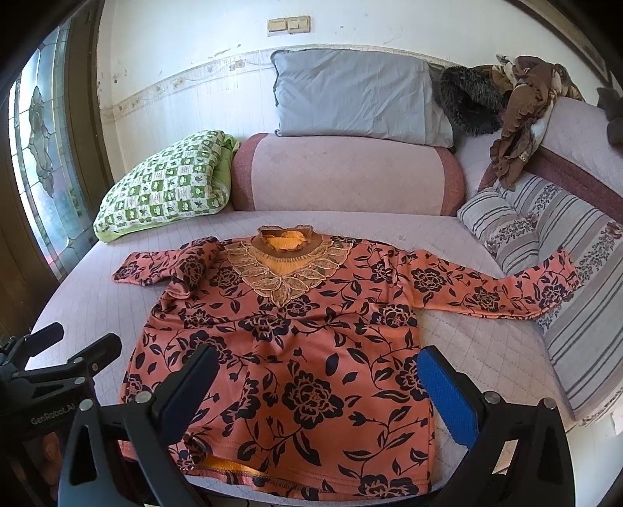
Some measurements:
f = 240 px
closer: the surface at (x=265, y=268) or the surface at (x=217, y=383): the surface at (x=217, y=383)
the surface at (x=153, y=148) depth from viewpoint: 94.0 centimeters
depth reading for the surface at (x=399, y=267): 45.2 centimeters
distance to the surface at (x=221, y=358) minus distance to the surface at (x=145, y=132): -57.1 centimeters
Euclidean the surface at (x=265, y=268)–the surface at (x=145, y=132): 116.1 centimeters
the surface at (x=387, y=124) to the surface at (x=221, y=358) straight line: 86.7 centimeters
